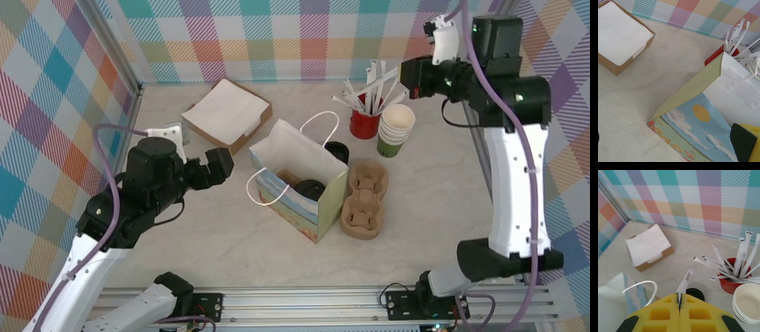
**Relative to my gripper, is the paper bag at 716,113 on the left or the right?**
right

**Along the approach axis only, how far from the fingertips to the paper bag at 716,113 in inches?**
2.8

